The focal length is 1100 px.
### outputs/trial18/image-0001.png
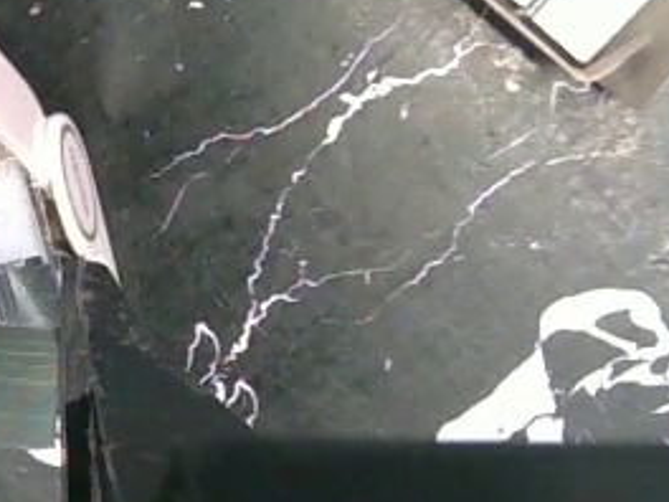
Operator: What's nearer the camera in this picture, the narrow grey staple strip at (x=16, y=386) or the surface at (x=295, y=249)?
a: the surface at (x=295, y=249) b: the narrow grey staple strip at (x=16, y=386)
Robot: b: the narrow grey staple strip at (x=16, y=386)
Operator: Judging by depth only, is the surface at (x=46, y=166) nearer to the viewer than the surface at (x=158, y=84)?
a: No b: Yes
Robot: b: Yes
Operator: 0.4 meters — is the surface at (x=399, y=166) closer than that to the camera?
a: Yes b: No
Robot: a: Yes
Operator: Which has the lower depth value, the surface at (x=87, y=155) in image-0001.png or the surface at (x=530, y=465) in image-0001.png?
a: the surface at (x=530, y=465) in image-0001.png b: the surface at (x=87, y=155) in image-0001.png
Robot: a: the surface at (x=530, y=465) in image-0001.png
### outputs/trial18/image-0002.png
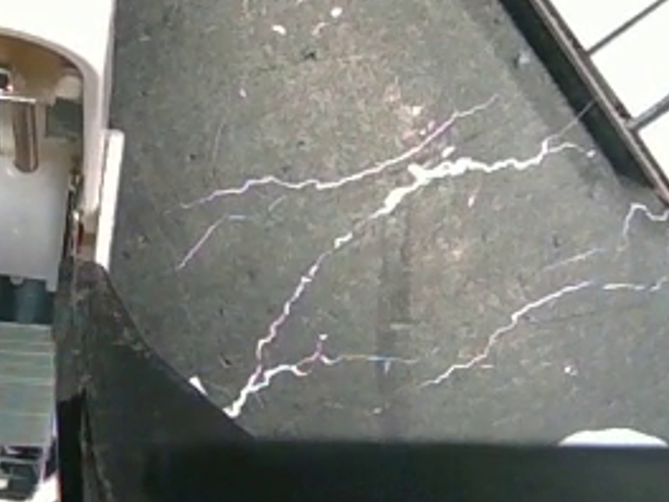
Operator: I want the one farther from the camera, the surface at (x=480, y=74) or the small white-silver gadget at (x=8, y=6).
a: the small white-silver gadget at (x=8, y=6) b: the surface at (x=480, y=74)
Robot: b: the surface at (x=480, y=74)
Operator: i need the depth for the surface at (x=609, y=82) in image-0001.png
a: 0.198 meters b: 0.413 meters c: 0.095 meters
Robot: a: 0.198 meters
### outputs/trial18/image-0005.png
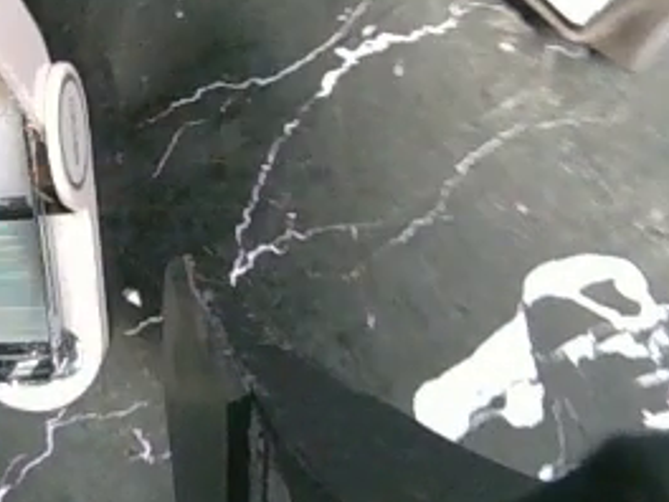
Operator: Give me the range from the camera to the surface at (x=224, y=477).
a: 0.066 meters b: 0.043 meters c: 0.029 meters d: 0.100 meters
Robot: d: 0.100 meters
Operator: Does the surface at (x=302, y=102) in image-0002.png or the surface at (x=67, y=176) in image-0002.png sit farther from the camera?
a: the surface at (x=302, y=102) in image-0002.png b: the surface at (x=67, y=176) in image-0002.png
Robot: a: the surface at (x=302, y=102) in image-0002.png
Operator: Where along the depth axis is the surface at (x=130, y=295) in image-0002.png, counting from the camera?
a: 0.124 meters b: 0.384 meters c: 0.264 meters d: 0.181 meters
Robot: d: 0.181 meters
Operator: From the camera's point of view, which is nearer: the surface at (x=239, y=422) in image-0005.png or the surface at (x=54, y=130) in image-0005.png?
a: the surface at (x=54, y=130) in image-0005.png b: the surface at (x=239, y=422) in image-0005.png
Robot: b: the surface at (x=239, y=422) in image-0005.png
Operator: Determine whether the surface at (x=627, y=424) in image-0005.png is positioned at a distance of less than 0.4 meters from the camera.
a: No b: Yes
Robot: b: Yes
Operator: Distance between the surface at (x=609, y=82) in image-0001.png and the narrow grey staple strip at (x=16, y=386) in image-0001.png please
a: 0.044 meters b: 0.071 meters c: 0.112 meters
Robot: c: 0.112 meters
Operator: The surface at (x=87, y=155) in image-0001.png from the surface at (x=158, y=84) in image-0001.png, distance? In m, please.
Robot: 0.019 meters.
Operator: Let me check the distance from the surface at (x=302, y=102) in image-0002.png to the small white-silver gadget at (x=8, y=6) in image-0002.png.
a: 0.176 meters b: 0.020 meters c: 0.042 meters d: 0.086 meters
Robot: d: 0.086 meters
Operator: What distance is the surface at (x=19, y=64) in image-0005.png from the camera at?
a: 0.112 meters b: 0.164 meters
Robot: b: 0.164 meters
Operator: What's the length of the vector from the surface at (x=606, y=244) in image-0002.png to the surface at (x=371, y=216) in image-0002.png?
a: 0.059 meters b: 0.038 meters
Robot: b: 0.038 meters
